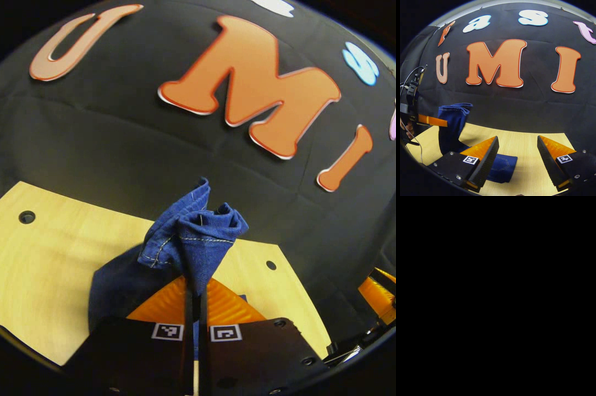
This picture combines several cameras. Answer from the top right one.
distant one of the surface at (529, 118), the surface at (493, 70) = surface at (529, 118)
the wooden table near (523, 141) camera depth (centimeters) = 52.4
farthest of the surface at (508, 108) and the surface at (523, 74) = surface at (508, 108)
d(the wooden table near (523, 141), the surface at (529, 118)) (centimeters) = 20.2
